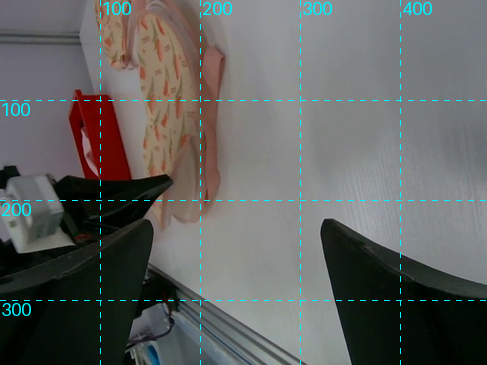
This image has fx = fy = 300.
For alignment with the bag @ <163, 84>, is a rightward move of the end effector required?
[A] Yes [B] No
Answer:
[B]
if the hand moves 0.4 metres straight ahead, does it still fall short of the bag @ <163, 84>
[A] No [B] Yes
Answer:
[A]
